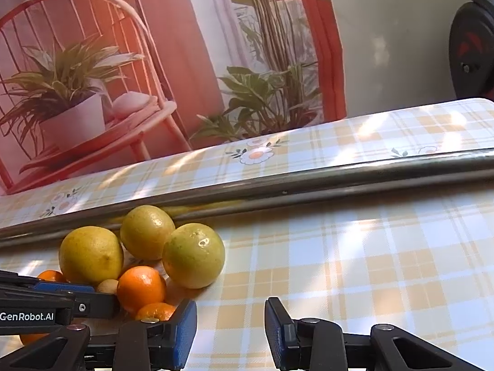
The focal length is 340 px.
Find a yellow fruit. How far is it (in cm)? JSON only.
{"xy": [194, 253], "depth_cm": 23.5}
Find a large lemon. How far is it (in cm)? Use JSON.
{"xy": [91, 253], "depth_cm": 25.8}
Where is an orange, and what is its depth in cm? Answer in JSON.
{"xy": [141, 286], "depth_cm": 23.3}
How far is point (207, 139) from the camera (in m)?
0.820
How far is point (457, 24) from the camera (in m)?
0.818
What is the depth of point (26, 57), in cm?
51.8
